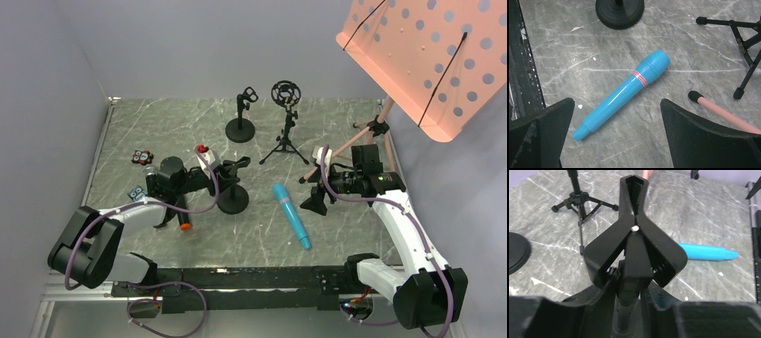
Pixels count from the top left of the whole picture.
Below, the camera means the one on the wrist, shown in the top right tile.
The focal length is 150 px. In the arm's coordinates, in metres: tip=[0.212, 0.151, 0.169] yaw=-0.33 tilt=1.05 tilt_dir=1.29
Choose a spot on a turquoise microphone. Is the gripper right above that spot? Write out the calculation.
Turquoise microphone: pixel (624, 93)
Where the gripper would land: (626, 106)
Error right in the picture ≈ -0.002 m
Error up in the picture ≈ 0.025 m
Picture right, in the arm's axes = (cos(yaw), sin(yaw)) = (cos(-0.33), sin(-0.33)) = (0.946, -0.324)
Picture up, in the arm's axes = (-sin(yaw), cos(yaw)) = (0.324, 0.946)
Move = error right × picture right + error up × picture up = -0.002 × (0.946, -0.324) + 0.025 × (0.324, 0.946) = (0.006, 0.024) m
Goal = tip + move = (0.212, 0.151) + (0.006, 0.024) = (0.218, 0.175) m
Length of the move = √(0.006² + 0.024²) = 0.025 m
Lined up (within 0.02 m)? 0.025 ≥ 0.02, so no
